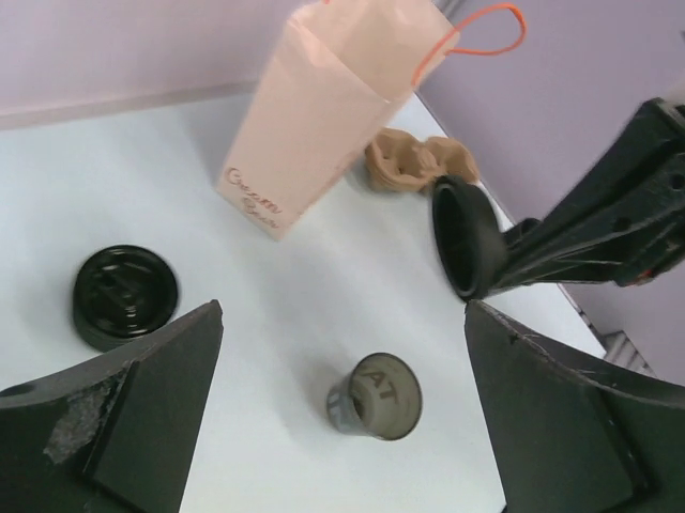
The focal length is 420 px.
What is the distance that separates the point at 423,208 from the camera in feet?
2.380

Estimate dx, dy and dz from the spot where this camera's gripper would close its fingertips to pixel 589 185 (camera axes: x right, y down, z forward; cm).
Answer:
(14.3, -6.1, 9.2)

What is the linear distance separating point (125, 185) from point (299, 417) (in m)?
0.344

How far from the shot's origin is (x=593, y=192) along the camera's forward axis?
239 mm

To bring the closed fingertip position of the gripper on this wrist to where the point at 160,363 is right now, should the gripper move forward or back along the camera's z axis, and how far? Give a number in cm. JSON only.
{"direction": "back", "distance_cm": 5.1}

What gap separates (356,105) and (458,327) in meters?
0.405

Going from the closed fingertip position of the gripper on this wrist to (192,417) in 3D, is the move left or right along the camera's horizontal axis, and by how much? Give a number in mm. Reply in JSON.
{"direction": "left", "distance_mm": 42}

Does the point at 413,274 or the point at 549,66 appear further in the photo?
the point at 549,66

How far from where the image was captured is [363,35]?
20.32 inches

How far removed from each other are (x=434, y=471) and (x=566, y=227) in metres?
0.399

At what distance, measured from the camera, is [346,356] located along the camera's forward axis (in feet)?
1.762

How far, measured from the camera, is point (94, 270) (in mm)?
369

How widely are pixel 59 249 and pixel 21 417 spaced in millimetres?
461

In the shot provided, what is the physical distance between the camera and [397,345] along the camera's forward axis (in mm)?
581

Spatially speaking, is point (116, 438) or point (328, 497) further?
point (328, 497)

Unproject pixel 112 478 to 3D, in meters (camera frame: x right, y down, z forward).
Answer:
(-0.045, 0.042, 0.079)

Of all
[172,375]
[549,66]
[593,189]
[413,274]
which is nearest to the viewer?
[172,375]

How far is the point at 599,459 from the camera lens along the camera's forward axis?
0.228 ft

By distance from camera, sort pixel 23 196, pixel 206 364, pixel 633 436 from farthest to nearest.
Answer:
1. pixel 23 196
2. pixel 206 364
3. pixel 633 436

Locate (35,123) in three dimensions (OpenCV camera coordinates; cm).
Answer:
(-36.5, -16.0, 48.6)

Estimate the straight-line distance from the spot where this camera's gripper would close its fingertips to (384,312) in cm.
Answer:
45.2

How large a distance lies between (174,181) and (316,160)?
0.214 m

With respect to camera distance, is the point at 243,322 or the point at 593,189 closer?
the point at 593,189

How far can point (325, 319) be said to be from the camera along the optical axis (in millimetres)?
547

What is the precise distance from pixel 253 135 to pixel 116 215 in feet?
0.615

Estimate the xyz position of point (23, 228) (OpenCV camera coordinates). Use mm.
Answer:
(-336, -33, 430)

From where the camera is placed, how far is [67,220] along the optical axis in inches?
17.85
